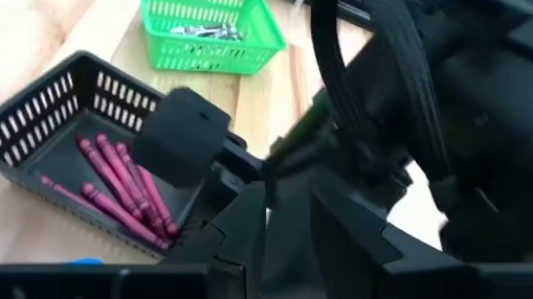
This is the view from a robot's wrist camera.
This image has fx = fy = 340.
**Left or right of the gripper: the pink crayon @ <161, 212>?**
left

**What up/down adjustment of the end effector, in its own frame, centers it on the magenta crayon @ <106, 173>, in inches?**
2.6 in down

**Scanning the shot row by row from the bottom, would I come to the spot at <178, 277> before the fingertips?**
yes

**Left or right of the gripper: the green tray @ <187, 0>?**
left

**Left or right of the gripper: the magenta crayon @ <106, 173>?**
left

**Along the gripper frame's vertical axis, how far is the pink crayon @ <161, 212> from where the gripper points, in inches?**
3.7 in down

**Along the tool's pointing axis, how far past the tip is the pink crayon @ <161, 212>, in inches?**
about 5.2 in

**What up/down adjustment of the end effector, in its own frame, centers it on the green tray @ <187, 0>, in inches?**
2.6 in up

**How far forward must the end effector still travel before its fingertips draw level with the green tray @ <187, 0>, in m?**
about 0.350 m

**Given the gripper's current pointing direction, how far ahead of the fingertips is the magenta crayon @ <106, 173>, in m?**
about 0.144 m

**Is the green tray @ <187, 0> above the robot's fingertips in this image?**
yes

